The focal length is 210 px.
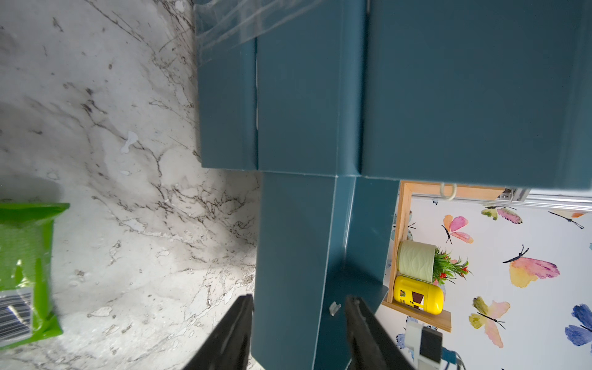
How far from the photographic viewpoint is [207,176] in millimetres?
199

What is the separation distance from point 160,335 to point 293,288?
5.28 inches

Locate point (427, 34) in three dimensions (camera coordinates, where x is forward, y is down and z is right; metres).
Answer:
(0.079, -0.055, 0.049)

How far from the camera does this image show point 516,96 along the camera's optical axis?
0.07 meters

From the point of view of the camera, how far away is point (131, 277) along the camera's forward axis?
0.513 feet

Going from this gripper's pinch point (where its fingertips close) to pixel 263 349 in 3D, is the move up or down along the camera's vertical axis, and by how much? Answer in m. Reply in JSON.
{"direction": "down", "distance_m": 0.064}

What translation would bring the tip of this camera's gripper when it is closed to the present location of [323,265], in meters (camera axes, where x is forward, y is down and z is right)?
(0.024, -0.009, 0.014)

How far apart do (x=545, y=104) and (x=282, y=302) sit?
152mm

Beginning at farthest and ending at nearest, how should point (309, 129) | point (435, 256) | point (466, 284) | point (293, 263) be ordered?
point (466, 284) > point (435, 256) > point (293, 263) > point (309, 129)

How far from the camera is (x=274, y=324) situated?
0.488 ft

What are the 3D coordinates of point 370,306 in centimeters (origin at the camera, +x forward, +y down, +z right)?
(22.5, 11.9, 7.8)

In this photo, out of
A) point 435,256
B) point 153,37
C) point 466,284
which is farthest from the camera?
point 466,284

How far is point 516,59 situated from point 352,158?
62 millimetres

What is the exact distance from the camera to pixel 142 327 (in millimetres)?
165

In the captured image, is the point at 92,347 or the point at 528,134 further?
the point at 92,347

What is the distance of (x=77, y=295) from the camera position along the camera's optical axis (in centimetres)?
13.4

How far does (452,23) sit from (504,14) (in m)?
0.01

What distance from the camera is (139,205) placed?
0.16m

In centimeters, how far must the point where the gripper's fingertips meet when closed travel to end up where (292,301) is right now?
4.5

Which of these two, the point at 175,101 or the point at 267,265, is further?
the point at 175,101

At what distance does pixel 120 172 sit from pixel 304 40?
14.8cm

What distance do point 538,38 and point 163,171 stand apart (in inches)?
8.39

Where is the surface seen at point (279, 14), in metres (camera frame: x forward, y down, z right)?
(0.118, -0.093, -0.011)

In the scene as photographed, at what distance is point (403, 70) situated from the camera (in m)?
0.09

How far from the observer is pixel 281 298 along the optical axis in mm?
143

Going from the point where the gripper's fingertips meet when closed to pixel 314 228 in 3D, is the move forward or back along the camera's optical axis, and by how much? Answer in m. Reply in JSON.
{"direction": "forward", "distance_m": 0.026}

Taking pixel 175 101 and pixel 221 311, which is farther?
pixel 221 311
